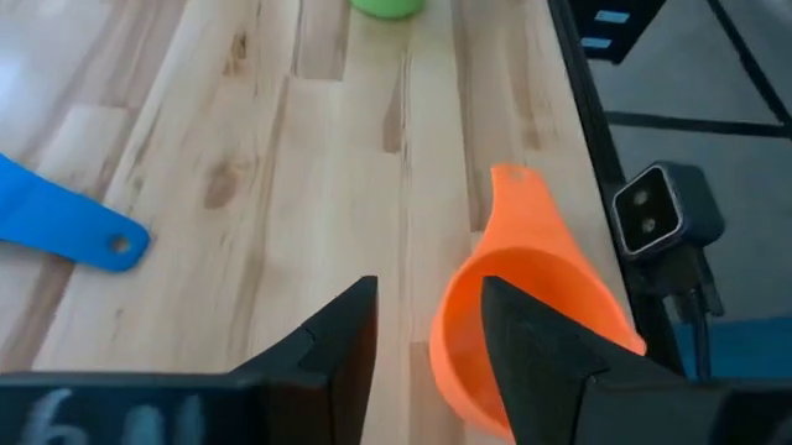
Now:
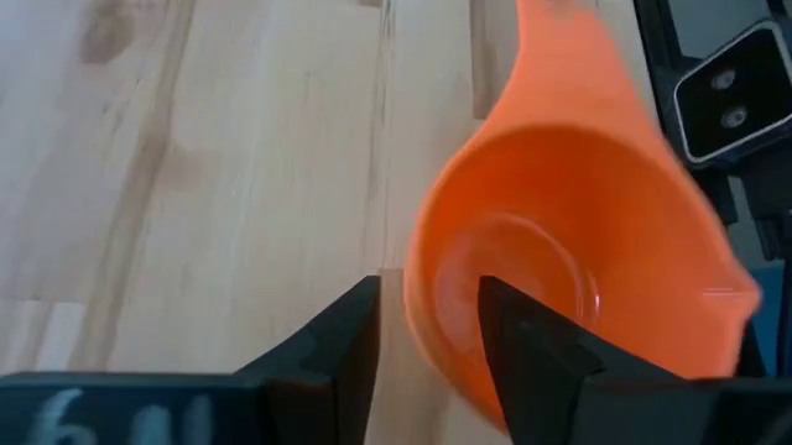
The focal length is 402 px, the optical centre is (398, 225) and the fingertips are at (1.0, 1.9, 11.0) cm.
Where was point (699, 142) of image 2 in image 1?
[632, 239]
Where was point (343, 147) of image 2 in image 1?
[380, 255]
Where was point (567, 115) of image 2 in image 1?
[525, 244]
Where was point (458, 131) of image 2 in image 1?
[461, 240]
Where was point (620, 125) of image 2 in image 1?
[558, 248]
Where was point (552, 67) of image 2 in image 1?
[515, 212]
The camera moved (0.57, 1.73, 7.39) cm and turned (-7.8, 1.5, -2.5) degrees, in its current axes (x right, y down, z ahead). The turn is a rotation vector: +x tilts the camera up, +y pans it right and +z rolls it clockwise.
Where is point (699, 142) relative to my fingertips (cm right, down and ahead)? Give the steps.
Same point in image 1: (632, 239)
Lens distortion: small
Without the rotation = (632, 239) rotated by (7.8, -1.5, 2.5) degrees = (619, 194)
Parallax in x = 619 - 699 = -80 px
Pixels from centre = 619 - 398 = 221 px
Depth = (focal length · move right - pixels from centre · move ahead) / parallax = (402 · 0.57 - 221 · 7.39) / (-80) = (229.14 - 1633.19) / (-80) = -1404.05 / (-80) = 17.6 cm
Right of the camera ≈ 13.4 cm
Down from the camera ≈ -3.7 cm
From the fingertips = (right, down, depth) - fingertips = (13.4, -3.7, 17.6) - (1.0, 1.9, 11.0) = (12.4, -5.6, 6.6) cm
Between the fingers? no
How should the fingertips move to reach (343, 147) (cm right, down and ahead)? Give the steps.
Same point in image 1: (380, 255)
Lens distortion: small
Without the rotation = (380, 255) rotated by (7.8, -1.5, 2.5) degrees = (369, 199)
Parallax in y = 199 - 147 = 52 px
Pixels from centre = 199 - 225 = -26 px
Depth = (focal length · move down - pixels from centre · move ahead) / parallax = (402 · 1.73 - (-26) · 7.39) / 52 = (695.46 - (-192.14)) / 52 = 887.6 / 52 = 17.1 cm
Right of the camera = (x - centre x) · depth / focal length = (343 - 398) · 17.1 / 402 = -2.3 cm
Down from the camera = (y - centre y) · depth / focal length = (147 - 225) · 17.1 / 402 = -3.3 cm
From the fingertips = (right, down, depth) - fingertips = (-2.3, -3.3, 17.1) - (1.0, 1.9, 11.0) = (-3.3, -5.2, 6.1) cm
Between the fingers? no
